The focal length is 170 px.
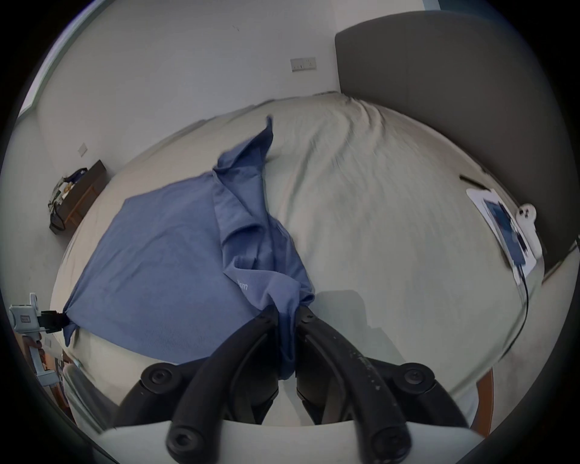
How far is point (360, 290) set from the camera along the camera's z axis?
160 mm

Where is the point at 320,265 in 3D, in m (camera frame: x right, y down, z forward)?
(0.034, 0.037, 0.185)

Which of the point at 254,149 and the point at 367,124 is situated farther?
the point at 367,124

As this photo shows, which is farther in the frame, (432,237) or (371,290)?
(432,237)

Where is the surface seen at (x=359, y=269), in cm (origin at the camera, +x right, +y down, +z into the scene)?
(7.6, 4.0, 17.4)

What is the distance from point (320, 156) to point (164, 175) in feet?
1.65

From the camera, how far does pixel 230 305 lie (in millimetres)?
165

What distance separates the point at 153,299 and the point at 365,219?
1.027ft

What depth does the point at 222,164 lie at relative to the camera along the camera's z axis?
330mm

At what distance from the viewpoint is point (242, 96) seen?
930 mm

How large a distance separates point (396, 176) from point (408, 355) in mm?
279

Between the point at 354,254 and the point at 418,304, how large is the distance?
9.3 cm

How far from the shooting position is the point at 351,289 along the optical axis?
0.534 feet

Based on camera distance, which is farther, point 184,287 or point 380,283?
point 184,287

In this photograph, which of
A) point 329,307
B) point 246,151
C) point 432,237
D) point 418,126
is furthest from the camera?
point 418,126

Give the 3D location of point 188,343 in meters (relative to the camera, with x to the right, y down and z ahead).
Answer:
(-0.111, 0.120, 0.139)

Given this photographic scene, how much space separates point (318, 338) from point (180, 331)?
0.566ft

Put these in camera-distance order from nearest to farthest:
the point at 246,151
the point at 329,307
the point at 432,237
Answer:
the point at 329,307 → the point at 432,237 → the point at 246,151

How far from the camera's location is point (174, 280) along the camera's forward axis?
0.20 m

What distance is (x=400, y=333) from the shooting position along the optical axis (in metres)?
0.12

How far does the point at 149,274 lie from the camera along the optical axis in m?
0.20

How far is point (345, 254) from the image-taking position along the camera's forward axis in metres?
0.19

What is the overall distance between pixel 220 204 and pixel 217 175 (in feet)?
0.32
